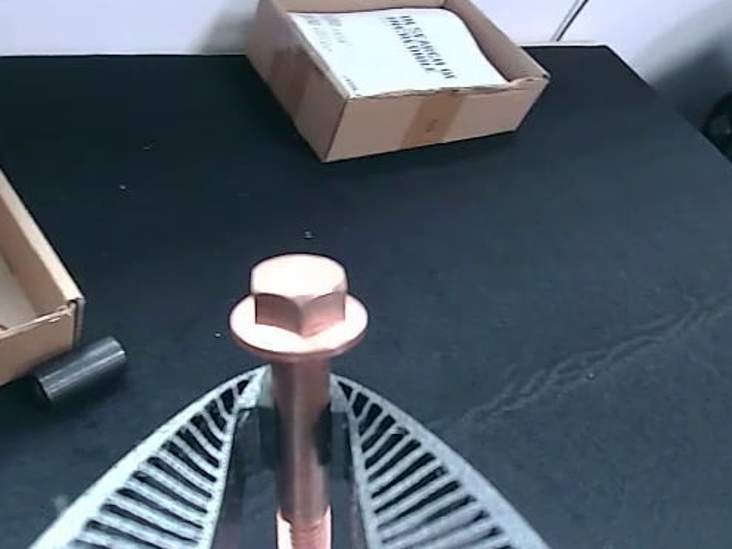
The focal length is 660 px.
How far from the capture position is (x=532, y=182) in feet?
1.980

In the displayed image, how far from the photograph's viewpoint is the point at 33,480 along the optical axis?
286 mm

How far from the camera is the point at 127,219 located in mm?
434

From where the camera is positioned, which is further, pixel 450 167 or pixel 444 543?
pixel 450 167

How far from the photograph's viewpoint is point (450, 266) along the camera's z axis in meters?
0.475

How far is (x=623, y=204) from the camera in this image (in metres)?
0.610

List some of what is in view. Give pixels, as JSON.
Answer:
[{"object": "smooth copper bolt", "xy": [297, 382]}]

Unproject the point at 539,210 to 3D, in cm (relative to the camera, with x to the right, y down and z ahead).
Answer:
(14.7, -5.4, 56.6)

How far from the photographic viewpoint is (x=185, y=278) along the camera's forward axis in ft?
1.323

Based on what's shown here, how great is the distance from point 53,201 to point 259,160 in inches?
6.13

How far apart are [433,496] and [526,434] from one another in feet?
0.959

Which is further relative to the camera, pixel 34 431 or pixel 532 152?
pixel 532 152

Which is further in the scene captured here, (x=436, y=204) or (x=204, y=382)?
(x=436, y=204)

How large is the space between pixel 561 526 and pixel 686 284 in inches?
11.08

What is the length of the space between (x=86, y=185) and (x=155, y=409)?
7.67 inches

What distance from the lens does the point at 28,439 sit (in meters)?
0.299

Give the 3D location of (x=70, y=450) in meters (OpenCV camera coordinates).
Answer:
(-0.133, 0.079, 0.300)

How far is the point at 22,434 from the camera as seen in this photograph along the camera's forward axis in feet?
0.987
